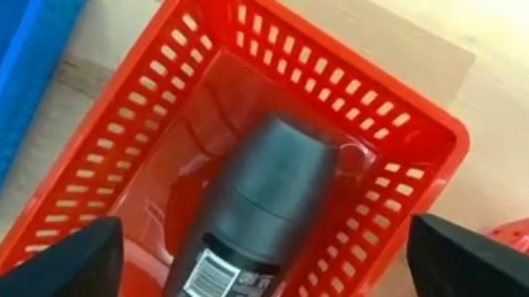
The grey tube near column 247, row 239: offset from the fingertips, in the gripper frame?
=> Left by 0.003 m, down by 0.040 m, forward by 0.072 m
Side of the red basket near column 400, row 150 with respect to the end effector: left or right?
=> Right
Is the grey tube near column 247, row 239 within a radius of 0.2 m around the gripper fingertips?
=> Yes
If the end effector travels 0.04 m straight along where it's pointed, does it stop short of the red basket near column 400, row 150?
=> Yes
